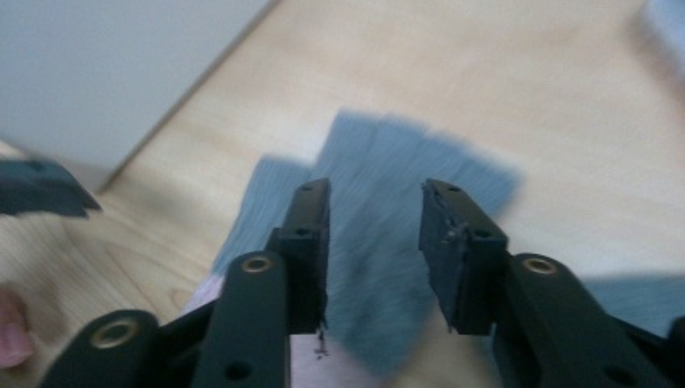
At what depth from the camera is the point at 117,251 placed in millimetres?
175

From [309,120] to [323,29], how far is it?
0.079 m

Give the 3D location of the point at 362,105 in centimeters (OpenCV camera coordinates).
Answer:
(1.2, -5.0, 19.7)

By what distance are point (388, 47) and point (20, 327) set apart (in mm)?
233

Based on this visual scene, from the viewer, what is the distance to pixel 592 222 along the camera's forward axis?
14.7cm

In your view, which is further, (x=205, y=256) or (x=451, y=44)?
(x=451, y=44)

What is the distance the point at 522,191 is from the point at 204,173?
160 mm

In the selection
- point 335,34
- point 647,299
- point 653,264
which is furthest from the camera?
point 335,34

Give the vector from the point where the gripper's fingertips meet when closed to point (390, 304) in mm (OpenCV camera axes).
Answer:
(10, 34, 23)

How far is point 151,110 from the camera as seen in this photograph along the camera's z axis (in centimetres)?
20.4

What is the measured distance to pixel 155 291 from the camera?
0.161 m

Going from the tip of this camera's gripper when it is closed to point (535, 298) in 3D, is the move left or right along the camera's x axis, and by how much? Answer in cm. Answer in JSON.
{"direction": "right", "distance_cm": 2.3}

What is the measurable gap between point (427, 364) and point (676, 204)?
12.4 cm

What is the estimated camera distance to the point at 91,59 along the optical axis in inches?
6.55

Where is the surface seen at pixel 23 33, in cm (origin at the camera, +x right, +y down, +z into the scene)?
(-12.9, -6.6, 14.2)

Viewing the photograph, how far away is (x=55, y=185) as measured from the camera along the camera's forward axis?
0.105 meters

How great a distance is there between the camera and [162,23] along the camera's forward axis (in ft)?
0.621

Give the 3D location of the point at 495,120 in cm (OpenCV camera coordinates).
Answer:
(7.9, -3.8, 17.9)

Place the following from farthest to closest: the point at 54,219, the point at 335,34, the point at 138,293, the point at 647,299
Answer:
the point at 335,34
the point at 54,219
the point at 138,293
the point at 647,299

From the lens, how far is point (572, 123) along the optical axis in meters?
0.171

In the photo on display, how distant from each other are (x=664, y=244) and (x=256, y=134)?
7.65 inches

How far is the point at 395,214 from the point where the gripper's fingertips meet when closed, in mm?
42

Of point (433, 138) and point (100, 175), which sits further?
point (100, 175)

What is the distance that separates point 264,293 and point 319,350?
84mm

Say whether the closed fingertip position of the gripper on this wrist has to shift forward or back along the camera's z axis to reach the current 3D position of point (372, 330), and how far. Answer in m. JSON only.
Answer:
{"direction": "forward", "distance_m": 0.021}

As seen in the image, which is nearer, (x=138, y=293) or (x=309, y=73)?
(x=138, y=293)

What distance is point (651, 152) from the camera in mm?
158
